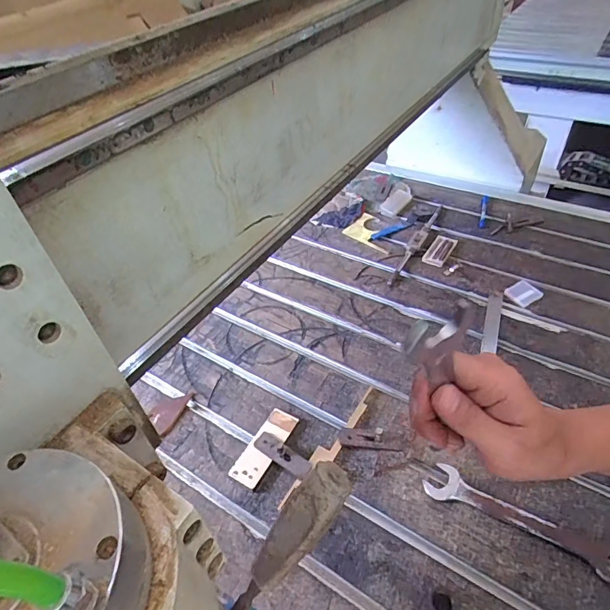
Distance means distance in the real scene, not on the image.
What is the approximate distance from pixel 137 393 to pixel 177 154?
1.804 feet

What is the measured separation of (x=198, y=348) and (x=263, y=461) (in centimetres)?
28.9

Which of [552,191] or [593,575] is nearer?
[593,575]

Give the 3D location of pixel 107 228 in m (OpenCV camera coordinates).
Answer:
(-0.162, -0.063, 0.357)

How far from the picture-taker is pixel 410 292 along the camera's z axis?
3.057 feet

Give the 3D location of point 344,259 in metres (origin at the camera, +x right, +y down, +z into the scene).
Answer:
(0.093, -0.107, 1.014)

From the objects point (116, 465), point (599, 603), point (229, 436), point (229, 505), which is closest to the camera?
point (116, 465)

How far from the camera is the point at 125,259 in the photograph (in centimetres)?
38.4

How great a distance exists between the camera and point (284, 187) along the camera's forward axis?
54.4cm

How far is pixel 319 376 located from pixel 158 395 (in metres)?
0.29

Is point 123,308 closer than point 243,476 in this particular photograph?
Yes

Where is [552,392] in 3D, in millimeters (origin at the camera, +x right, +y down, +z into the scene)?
(417, 148, 731)

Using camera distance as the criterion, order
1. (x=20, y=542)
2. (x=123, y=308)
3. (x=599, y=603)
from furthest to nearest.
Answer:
(x=599, y=603), (x=123, y=308), (x=20, y=542)

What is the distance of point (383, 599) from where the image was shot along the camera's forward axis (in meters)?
0.55

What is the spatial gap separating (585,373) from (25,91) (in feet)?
2.83

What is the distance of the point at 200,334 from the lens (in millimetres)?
885

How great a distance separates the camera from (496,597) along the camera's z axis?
53.6 cm

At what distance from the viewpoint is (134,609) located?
16.5cm

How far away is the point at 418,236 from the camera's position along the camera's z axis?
1.05 meters

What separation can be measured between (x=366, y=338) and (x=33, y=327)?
69.3cm

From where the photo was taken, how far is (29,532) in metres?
0.17

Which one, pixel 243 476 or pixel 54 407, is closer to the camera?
pixel 54 407

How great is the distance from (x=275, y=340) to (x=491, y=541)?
485 mm
